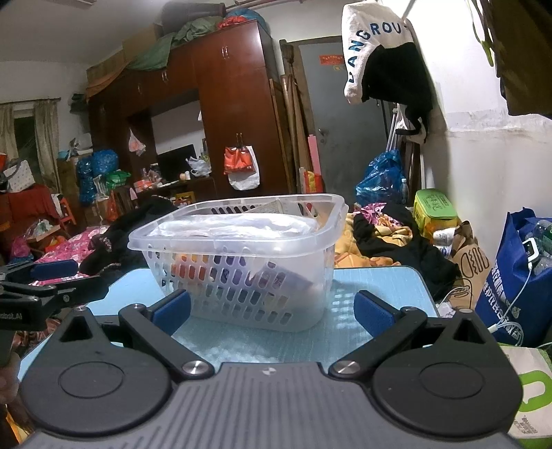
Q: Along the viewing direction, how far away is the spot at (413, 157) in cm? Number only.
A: 139.5
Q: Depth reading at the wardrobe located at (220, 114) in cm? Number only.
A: 239.3
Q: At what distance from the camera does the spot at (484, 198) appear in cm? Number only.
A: 68.9
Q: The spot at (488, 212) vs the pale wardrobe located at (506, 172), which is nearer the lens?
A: no pale wardrobe in this image
